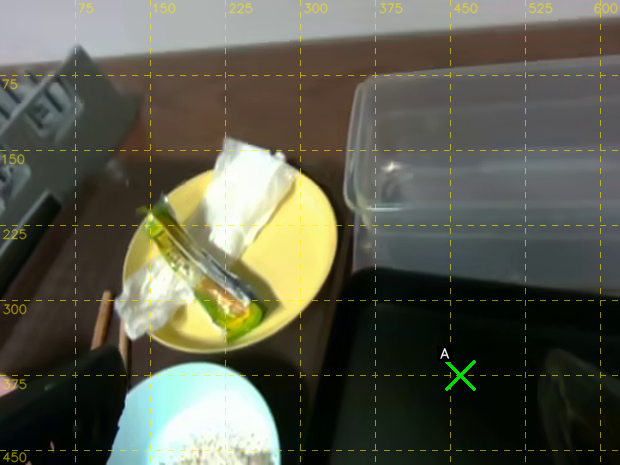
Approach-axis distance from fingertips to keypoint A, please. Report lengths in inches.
5.7 inches
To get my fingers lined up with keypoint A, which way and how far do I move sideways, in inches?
right 3.5 inches
